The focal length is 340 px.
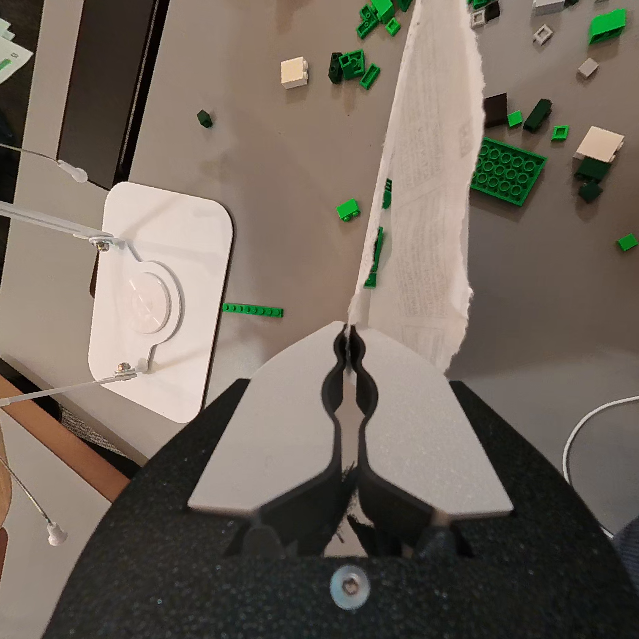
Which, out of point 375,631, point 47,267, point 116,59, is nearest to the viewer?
point 375,631

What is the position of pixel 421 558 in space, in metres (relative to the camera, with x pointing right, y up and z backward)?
(0.017, -0.038, -0.049)

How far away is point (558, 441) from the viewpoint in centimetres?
22.0

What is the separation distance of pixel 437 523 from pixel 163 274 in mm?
360

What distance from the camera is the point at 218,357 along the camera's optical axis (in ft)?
1.135

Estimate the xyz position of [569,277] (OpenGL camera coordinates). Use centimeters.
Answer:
(16.9, 2.7, -21.9)

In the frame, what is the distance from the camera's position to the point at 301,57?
0.293 meters

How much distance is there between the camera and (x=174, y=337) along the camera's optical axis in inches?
14.34

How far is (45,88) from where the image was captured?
0.436 metres

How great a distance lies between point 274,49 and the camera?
1.026 ft

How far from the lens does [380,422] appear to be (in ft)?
0.260

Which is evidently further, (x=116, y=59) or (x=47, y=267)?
(x=47, y=267)

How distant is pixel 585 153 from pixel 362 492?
254 millimetres

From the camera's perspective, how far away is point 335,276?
29.2 centimetres

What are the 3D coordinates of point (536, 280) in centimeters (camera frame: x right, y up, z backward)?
(15.2, 2.5, -22.7)

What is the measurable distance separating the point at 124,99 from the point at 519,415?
0.474m

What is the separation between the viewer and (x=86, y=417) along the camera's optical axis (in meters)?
0.432

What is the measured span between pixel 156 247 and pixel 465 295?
340 millimetres

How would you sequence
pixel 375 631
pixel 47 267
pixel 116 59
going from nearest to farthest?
pixel 375 631 → pixel 116 59 → pixel 47 267

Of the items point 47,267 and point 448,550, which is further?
point 47,267

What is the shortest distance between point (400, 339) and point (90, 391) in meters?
0.428

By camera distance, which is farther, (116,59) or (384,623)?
(116,59)

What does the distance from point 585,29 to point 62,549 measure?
25.82 inches
